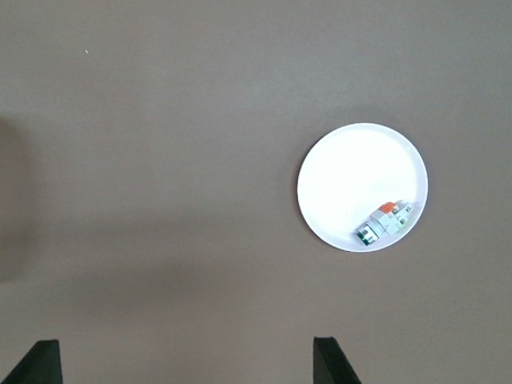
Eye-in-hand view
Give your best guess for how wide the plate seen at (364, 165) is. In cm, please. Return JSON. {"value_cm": 18.5}
